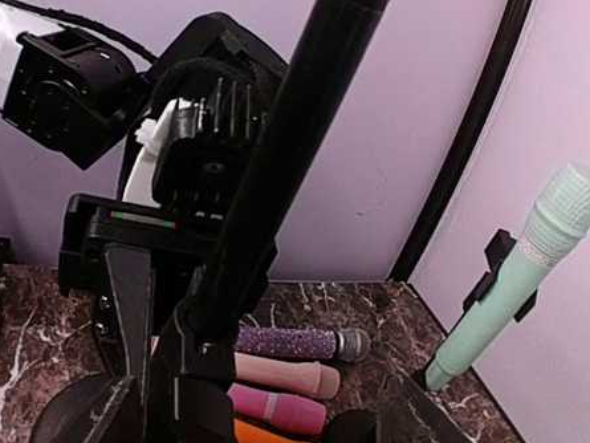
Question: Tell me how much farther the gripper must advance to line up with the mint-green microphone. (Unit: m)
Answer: ~0.161 m

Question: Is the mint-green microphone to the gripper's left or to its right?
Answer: Right

